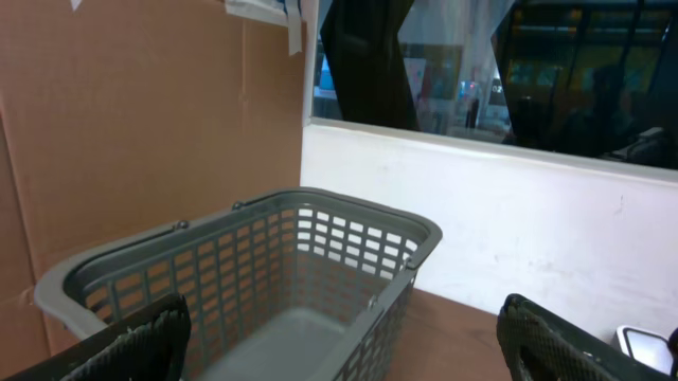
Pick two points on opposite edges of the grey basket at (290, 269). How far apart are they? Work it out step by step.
True size ≈ 35.9 cm
Edges: (38, 284), (412, 284)
Size in the image = 412 - 38 = 374 px
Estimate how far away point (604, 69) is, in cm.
65.9
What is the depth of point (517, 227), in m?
0.73
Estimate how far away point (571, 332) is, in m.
0.07
